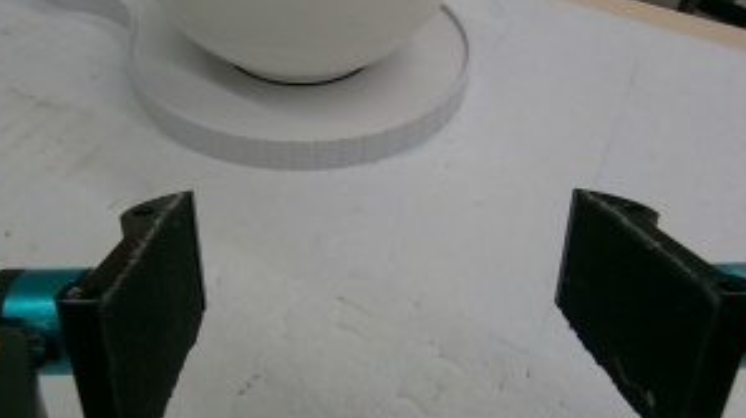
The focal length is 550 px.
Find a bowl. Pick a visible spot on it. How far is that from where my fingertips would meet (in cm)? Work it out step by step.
Where the fingertips would meet: at (380, 288), depth ≈ 11.2 cm
Bowl: at (296, 3), depth ≈ 19.0 cm
Ahead = object depth - fingertip depth = 19.0 - 11.2 = 7.8 cm
Right of the fingertips ≈ -2.3 cm
Down from the fingertips ≈ -9.4 cm
Total distance = √(ahead² + right² + down²) = √(7.8² + (-2.3)² + (-9.4)²) = 12.4 cm
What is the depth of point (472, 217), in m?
0.211
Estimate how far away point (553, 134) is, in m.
0.246
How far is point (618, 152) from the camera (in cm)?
24.0
